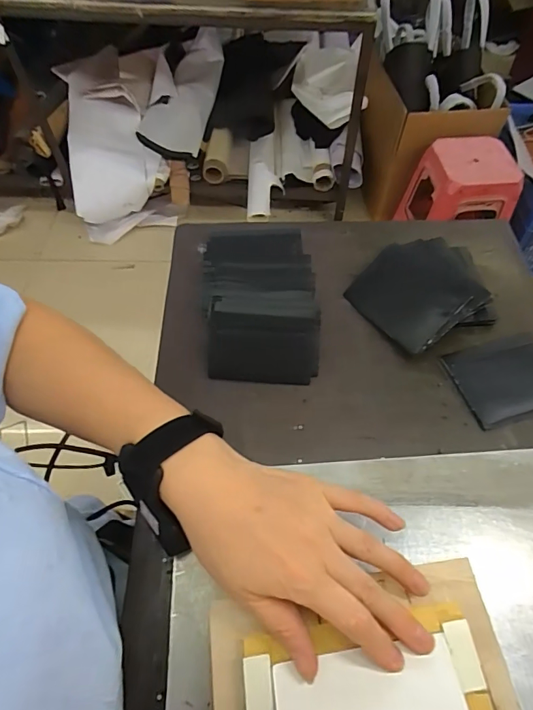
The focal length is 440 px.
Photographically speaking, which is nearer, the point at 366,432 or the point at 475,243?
the point at 366,432

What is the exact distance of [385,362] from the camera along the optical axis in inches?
17.39

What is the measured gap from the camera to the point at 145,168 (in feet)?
5.70

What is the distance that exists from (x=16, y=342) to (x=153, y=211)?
5.777 ft

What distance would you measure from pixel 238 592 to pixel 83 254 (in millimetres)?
1875

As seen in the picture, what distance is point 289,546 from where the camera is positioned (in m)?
0.26

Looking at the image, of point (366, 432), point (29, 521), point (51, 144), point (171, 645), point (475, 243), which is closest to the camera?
point (29, 521)

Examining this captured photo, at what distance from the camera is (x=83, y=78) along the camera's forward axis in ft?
5.79

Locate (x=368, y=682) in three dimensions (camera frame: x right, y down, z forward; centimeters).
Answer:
(6.0, 19.1, 26.3)

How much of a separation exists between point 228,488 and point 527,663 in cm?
23.0

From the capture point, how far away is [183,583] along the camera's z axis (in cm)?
31.7

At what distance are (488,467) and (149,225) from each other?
181.5cm

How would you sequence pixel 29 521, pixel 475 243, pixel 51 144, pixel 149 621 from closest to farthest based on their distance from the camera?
pixel 29 521 < pixel 149 621 < pixel 475 243 < pixel 51 144

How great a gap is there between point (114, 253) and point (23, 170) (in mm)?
545

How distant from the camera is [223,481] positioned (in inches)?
10.79

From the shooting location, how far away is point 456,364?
43.6cm

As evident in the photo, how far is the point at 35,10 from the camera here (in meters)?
1.24

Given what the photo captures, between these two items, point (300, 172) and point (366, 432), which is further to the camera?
point (300, 172)

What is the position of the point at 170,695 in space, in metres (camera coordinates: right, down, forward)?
(-0.060, 0.211, 0.286)

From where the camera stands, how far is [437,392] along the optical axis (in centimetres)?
42.4

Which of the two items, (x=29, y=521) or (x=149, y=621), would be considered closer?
(x=29, y=521)

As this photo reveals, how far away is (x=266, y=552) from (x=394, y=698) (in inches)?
4.38

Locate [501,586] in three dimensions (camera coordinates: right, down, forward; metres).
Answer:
(0.168, 0.164, 0.314)
